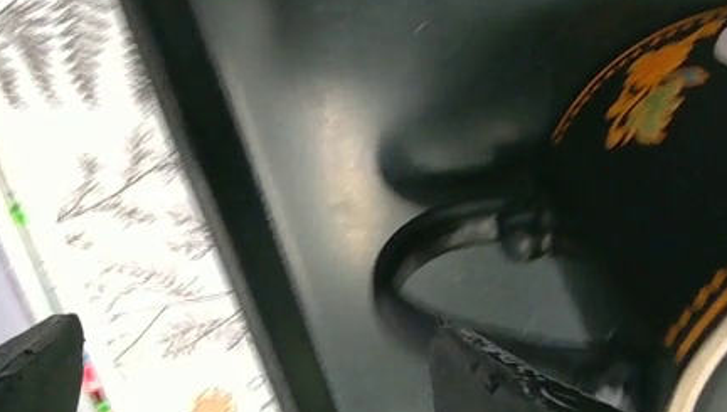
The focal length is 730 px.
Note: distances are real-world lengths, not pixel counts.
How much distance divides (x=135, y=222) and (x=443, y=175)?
0.352 ft

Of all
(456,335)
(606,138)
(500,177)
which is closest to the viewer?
(456,335)

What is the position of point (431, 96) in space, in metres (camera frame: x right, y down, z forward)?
(0.020, -0.033, 0.228)

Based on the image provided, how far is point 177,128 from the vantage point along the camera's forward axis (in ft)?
0.685

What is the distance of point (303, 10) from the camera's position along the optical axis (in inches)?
8.55

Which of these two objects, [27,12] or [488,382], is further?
[27,12]

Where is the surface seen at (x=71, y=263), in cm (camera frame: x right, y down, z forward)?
(-10.9, 2.1, 25.7)

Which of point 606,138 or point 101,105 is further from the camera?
point 101,105

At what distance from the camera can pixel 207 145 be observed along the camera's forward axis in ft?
0.718

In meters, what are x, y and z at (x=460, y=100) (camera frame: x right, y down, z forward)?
(0.028, -0.032, 0.229)

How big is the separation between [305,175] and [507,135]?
0.065m

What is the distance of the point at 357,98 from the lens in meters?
0.229

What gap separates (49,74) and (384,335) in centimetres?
14.8

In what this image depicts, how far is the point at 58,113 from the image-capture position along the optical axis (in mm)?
231

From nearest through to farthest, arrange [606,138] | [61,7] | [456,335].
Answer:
[456,335]
[606,138]
[61,7]

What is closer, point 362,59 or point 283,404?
point 362,59

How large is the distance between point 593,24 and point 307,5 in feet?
0.269

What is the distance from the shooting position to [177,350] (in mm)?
274

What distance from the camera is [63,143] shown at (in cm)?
23.6

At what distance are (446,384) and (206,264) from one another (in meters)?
0.142

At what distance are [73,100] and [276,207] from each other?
3.01 inches

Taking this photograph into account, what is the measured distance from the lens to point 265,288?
0.244 metres

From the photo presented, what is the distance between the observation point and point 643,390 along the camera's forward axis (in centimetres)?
14.0
